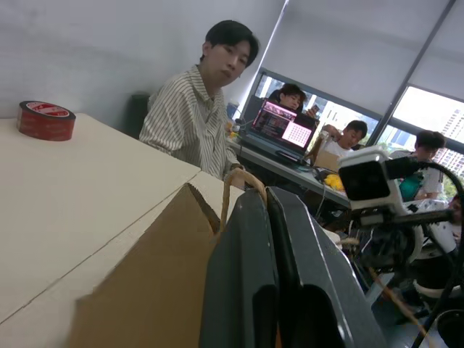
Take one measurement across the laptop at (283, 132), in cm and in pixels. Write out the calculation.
Physical size ≈ 28.3 cm
Edge pixels: (255, 119), (308, 143)
Size in the image = √((308 - 255)² + (143 - 119)²) = 58 px
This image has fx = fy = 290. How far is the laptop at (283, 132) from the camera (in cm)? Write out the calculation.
Depth = focal length × physical size / size in the image = 290 × 28.3 / 58 = 141.5 cm
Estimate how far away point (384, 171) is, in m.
0.254
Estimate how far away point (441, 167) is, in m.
0.251
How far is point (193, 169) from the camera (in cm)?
77.5
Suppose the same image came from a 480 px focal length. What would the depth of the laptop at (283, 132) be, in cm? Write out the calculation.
Depth = focal length × physical size / size in the image = 480 × 28.3 / 58 = 234.2 cm
